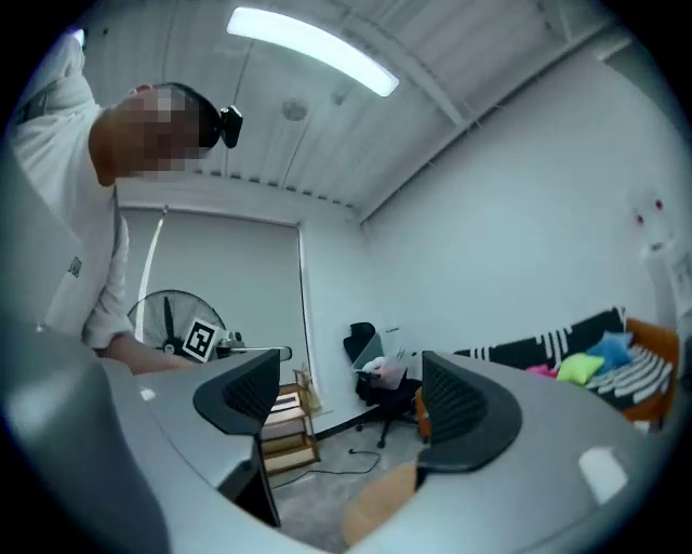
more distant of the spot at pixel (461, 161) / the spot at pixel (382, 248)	the spot at pixel (382, 248)
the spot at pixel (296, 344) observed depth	5.3ft
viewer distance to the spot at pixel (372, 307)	6.9ft
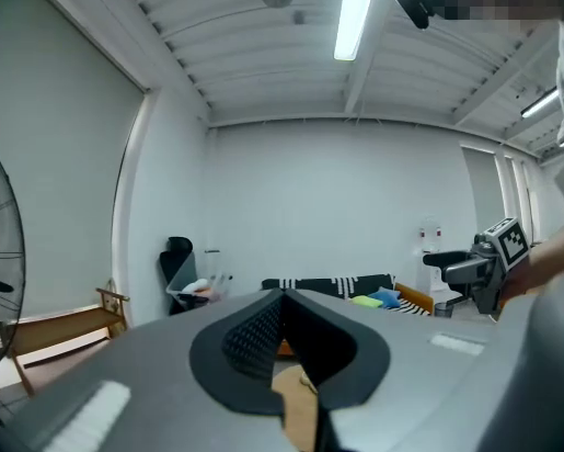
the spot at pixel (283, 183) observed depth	6.5ft
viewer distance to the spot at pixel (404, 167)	6.1ft
